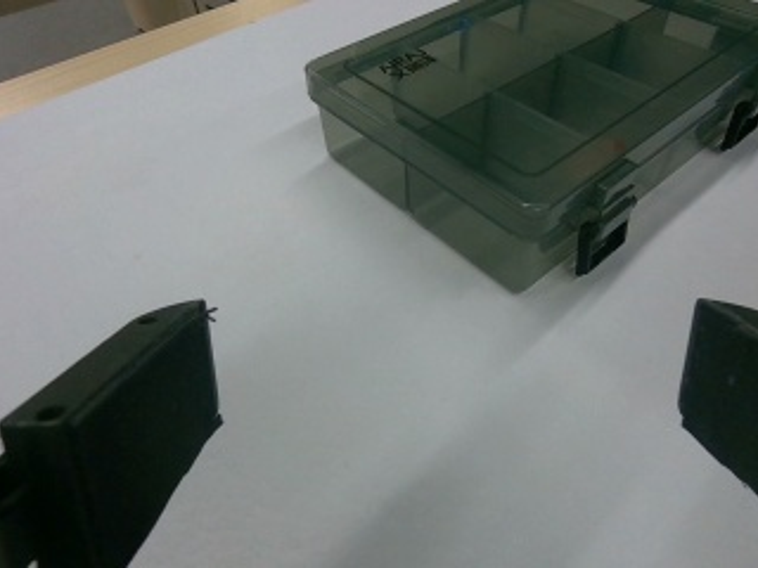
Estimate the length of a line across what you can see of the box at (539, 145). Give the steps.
Physical size: about 19.3 cm
Edge pixels: (328, 145), (733, 145)
Size in the image = 733 - 328 = 405 px
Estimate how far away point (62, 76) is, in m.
0.365
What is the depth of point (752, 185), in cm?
23.9
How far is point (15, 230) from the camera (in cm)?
23.0
